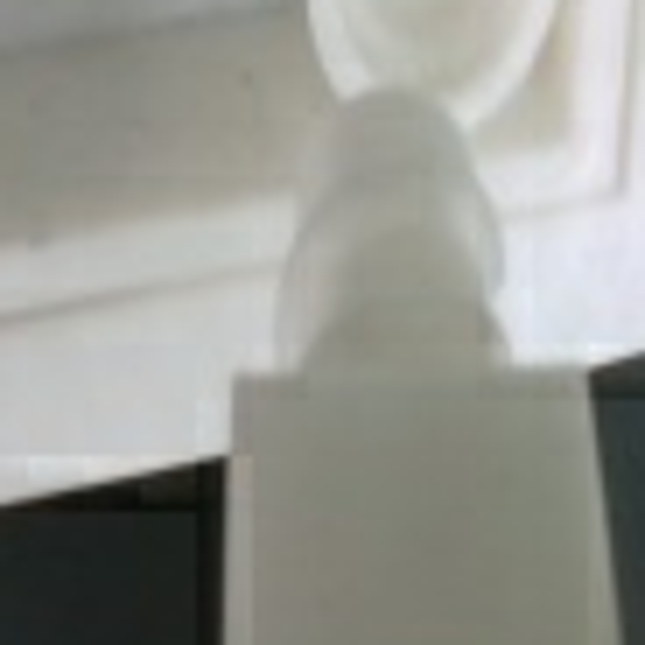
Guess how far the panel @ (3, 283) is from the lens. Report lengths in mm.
roughly 161 mm
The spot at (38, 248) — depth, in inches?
roughly 6.3 in
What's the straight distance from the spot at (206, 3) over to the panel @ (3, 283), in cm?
roughly 3.9 cm
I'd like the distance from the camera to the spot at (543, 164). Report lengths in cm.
roughly 16.0 cm
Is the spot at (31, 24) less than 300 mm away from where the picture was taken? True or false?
true
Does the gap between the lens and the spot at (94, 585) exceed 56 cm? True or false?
false
